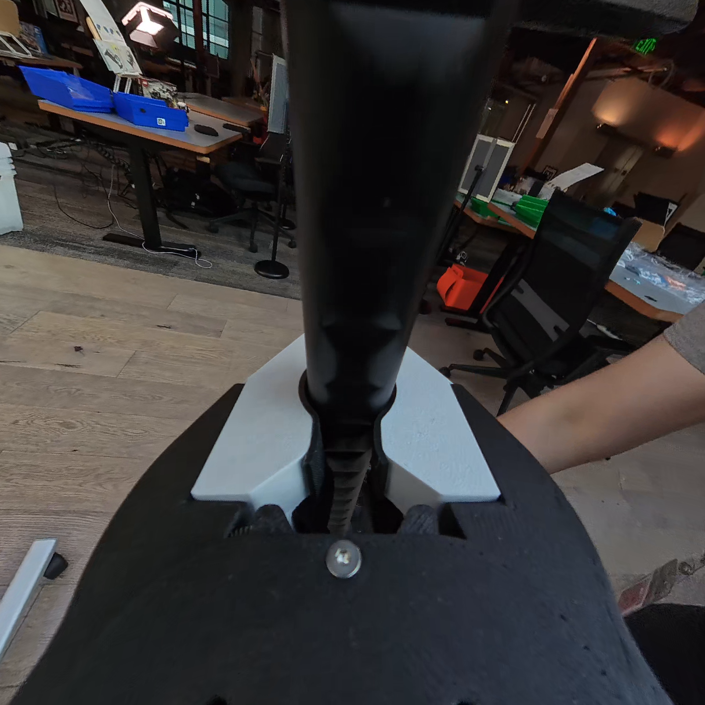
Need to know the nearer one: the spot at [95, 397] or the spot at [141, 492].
the spot at [141, 492]
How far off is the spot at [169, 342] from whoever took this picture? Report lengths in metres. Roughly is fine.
approx. 1.4 metres
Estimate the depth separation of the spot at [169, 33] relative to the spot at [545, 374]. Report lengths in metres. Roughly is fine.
approx. 0.8 metres
